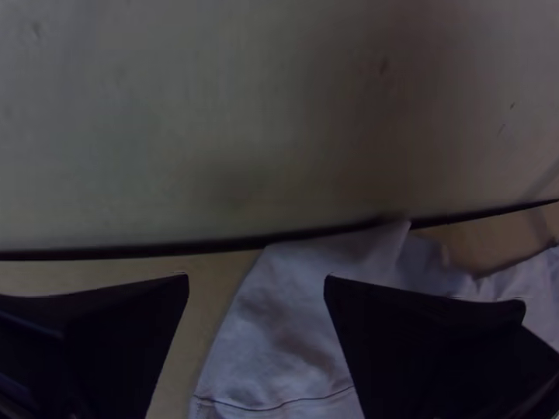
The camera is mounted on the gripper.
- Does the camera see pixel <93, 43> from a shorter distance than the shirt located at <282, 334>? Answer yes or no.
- yes
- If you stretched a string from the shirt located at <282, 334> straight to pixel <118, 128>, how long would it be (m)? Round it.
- approximately 0.17 m
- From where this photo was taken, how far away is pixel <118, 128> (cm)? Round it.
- approximately 11 cm
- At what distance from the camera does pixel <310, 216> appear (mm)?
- approximately 217 mm
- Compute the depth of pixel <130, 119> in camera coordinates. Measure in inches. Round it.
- approximately 4 in
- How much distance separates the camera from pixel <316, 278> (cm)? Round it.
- approximately 21 cm
